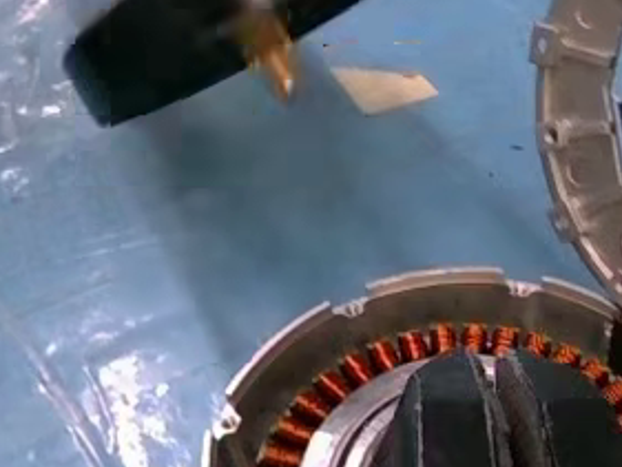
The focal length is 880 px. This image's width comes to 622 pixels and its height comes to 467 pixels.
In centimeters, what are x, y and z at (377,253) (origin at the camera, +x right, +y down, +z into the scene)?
(1.9, 0.6, 23.6)

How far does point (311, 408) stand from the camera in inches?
6.49

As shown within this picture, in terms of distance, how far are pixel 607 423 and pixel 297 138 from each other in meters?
0.206

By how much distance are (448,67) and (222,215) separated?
95 millimetres

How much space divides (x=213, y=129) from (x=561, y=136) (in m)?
0.142

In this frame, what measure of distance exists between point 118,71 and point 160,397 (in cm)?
7.7

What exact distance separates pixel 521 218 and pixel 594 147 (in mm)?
75

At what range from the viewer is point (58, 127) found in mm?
294

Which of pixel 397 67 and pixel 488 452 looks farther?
pixel 397 67

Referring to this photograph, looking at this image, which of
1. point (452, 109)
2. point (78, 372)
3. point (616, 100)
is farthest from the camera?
point (452, 109)

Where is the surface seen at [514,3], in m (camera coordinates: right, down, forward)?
(0.074, -0.083, 0.318)

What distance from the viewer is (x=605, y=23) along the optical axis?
157mm

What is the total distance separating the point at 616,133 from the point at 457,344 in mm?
51

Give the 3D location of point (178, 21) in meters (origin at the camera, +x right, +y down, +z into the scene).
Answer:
(-0.025, -0.041, 0.176)

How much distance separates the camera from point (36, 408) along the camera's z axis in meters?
0.216

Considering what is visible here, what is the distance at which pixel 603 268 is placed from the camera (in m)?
0.165

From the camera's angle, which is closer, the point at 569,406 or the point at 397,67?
the point at 569,406

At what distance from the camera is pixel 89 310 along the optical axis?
0.773ft

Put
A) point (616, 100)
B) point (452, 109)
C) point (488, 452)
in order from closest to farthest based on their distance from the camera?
point (488, 452) → point (616, 100) → point (452, 109)

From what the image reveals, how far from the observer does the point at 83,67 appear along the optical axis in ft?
0.634

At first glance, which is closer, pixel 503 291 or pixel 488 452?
pixel 488 452

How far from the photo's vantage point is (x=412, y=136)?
269mm

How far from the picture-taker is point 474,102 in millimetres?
277
